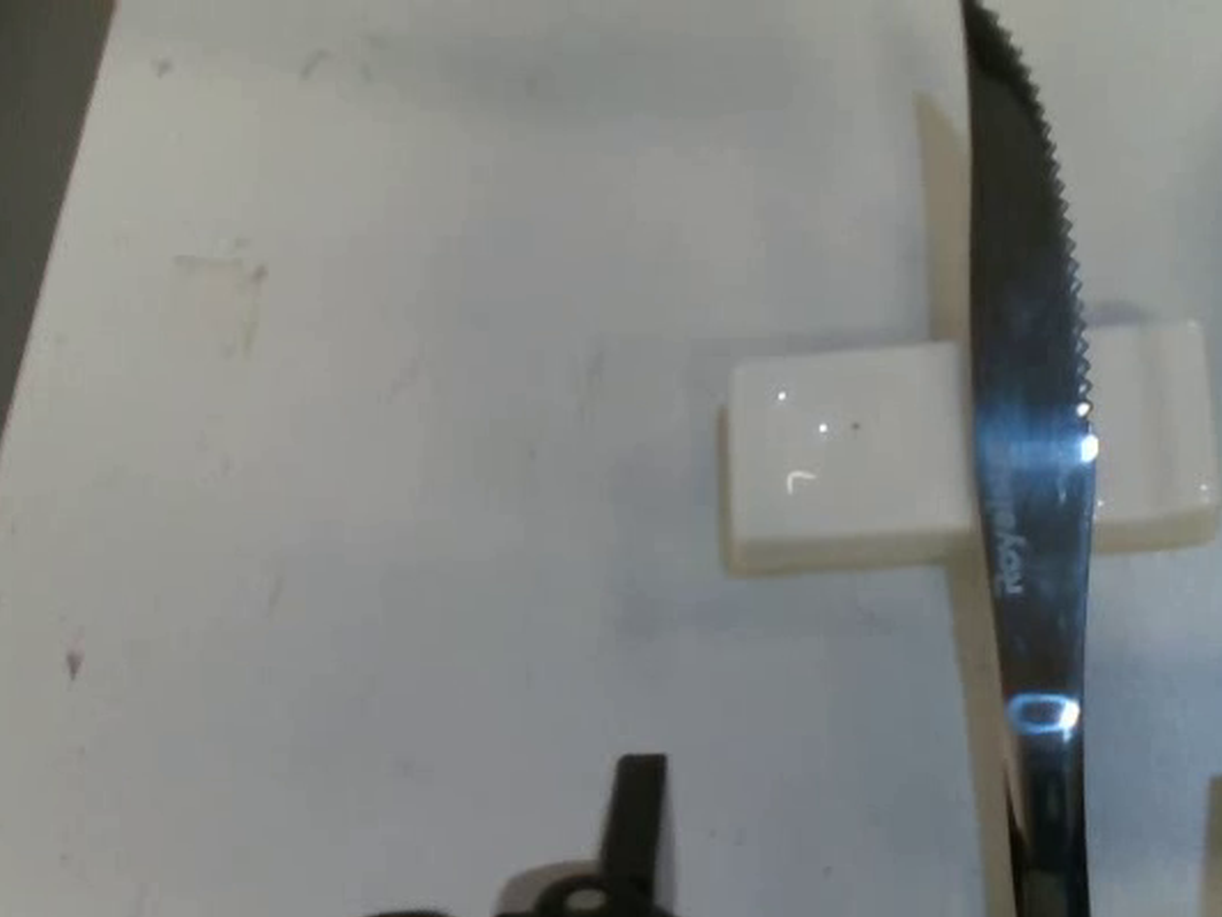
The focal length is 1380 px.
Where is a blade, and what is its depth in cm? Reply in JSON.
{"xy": [1027, 350], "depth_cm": 21.3}
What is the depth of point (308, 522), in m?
0.250
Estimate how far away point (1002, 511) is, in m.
0.211
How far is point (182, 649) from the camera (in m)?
0.249
